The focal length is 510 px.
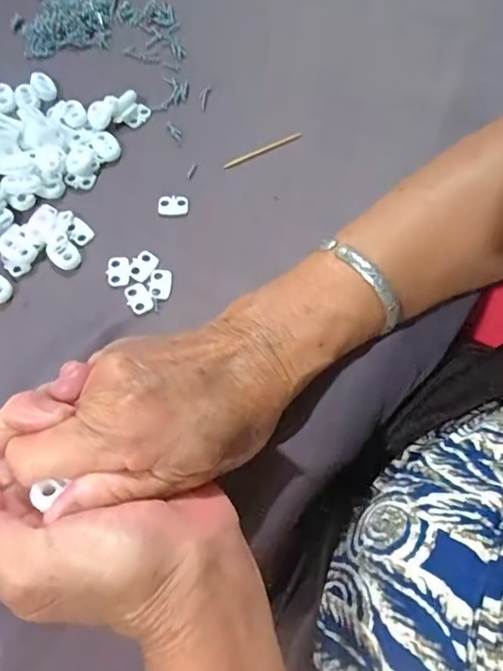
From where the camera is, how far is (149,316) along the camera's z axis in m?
0.290

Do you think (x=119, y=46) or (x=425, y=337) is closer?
(x=425, y=337)

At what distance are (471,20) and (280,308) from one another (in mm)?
540

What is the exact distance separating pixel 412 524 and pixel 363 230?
153 mm

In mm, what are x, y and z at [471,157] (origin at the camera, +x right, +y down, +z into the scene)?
(111, -90, 258)

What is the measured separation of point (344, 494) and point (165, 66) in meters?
0.323

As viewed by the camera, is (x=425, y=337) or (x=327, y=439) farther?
(x=327, y=439)

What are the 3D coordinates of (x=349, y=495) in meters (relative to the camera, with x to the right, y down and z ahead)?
(0.068, 0.112, 0.357)

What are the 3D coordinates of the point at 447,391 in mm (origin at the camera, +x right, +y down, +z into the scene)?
(142, 41, 369)

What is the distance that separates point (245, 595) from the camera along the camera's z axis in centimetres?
19.5

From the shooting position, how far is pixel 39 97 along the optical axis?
0.337 meters

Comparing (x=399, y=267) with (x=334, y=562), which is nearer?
(x=399, y=267)

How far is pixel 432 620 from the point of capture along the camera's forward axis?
9.23 inches

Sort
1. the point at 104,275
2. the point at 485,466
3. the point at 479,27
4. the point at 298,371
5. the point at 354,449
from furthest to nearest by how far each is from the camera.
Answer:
the point at 479,27 → the point at 354,449 → the point at 104,275 → the point at 485,466 → the point at 298,371

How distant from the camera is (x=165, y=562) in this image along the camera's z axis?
17.3 cm

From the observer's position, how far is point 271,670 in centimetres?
19.6

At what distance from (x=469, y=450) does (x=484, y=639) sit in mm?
94

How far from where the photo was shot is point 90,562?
6.60 inches

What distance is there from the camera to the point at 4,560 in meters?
0.169

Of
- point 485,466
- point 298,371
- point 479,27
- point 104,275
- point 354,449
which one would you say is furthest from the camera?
point 479,27

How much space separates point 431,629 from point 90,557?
16.1 cm

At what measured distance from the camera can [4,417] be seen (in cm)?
18.9

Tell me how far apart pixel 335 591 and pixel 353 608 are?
0.92 inches
